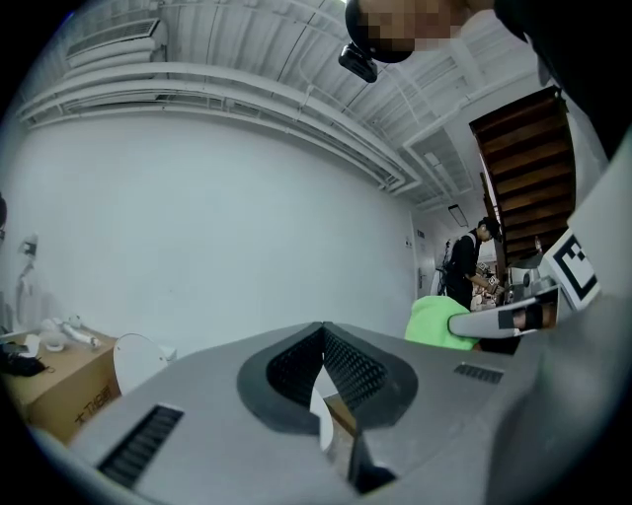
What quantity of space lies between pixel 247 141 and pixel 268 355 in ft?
5.386

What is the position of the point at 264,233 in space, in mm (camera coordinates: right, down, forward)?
(-409, -140, 1087)

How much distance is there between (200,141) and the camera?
0.909 meters

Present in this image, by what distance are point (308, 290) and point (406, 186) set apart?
6.487 ft

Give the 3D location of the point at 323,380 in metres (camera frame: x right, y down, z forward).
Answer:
(0.048, 1.175, 1.106)

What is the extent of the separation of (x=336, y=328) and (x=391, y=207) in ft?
7.674

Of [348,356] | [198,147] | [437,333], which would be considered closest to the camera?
[348,356]

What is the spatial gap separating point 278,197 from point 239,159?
497mm

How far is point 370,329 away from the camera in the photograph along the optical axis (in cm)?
144.4

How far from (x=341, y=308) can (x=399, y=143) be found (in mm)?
1982

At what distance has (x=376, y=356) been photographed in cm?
6.3

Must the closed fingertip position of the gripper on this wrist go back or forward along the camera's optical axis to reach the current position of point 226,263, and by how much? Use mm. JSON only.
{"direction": "forward", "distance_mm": 811}

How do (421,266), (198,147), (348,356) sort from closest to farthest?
(348,356)
(198,147)
(421,266)

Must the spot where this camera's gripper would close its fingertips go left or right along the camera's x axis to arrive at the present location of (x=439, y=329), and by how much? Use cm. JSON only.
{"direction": "right", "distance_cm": 14.4}

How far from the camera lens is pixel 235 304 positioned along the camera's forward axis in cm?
90.4

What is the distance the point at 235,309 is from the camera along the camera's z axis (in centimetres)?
89.7

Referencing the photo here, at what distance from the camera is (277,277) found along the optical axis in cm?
108.1

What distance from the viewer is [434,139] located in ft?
3.941

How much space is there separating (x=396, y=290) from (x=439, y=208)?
2.141 meters

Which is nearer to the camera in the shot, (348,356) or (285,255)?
(348,356)

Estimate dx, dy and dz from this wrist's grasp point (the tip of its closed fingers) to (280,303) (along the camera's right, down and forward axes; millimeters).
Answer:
(-284, 333, 947)

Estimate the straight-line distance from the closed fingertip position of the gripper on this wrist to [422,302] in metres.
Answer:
0.157

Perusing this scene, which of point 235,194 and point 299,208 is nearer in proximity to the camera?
point 235,194

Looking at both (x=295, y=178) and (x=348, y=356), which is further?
(x=295, y=178)

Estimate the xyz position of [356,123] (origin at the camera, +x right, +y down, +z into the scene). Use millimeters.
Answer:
(357, -1180, 1096)

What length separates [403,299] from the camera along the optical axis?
71.72 inches

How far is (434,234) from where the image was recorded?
2.830 meters
